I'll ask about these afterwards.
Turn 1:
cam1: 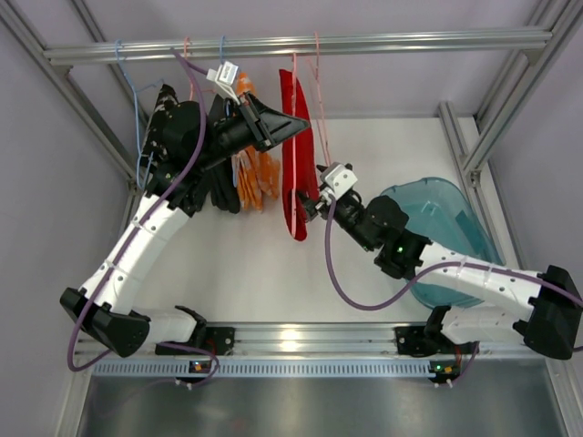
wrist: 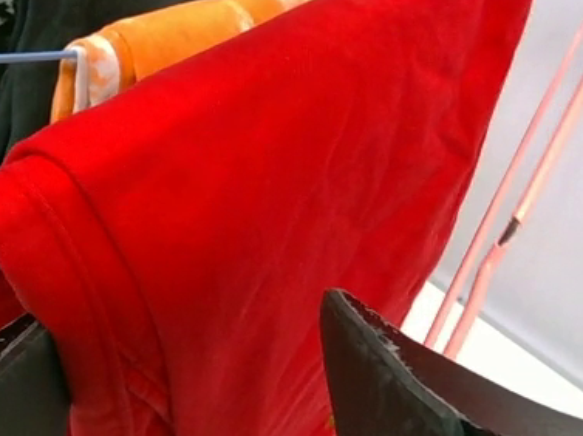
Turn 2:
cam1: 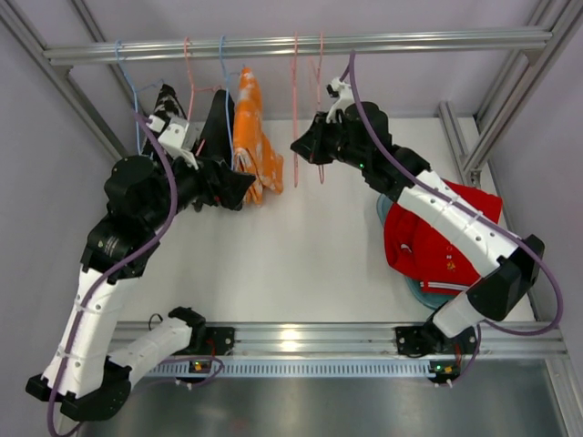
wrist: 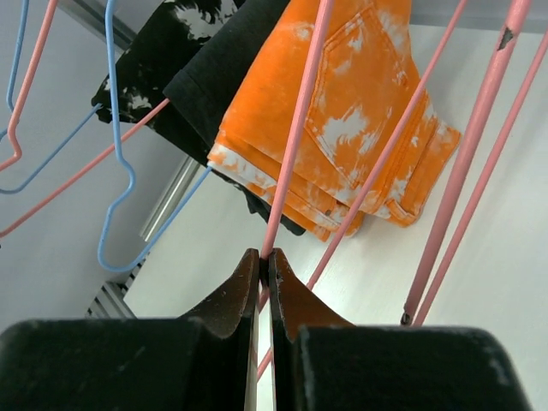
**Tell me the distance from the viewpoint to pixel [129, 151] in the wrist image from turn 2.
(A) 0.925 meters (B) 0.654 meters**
B

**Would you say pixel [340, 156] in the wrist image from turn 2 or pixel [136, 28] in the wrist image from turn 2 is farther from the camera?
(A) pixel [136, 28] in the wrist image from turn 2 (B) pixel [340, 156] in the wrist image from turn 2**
A

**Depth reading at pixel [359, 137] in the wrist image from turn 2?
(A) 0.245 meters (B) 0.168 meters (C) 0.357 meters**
C

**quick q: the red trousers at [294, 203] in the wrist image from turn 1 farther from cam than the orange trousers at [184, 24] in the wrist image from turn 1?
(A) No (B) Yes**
A

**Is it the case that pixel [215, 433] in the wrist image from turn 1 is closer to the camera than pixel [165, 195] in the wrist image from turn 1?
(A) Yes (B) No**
B

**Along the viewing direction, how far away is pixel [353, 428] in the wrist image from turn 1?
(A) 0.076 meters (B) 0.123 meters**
B

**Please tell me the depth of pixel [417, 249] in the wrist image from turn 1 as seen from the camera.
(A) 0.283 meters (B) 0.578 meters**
A

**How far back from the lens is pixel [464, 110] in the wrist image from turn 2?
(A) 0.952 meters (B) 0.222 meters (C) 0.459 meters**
C

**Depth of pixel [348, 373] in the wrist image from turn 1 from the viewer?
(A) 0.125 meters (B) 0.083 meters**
A

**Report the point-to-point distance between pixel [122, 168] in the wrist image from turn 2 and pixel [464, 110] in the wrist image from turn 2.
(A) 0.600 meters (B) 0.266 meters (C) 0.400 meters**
A

